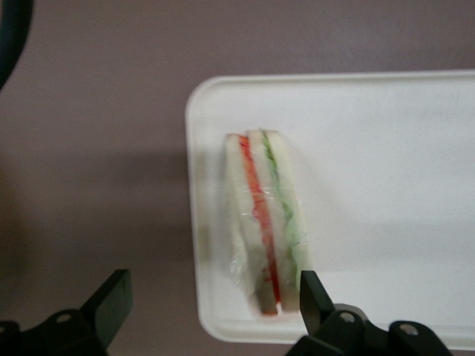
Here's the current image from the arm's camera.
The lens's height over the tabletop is 27 cm.
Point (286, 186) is 8 cm above the tabletop.
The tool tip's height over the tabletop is 12 cm.
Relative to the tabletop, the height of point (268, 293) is 12 cm.
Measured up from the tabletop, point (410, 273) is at 0 cm.
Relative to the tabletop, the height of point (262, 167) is 8 cm.
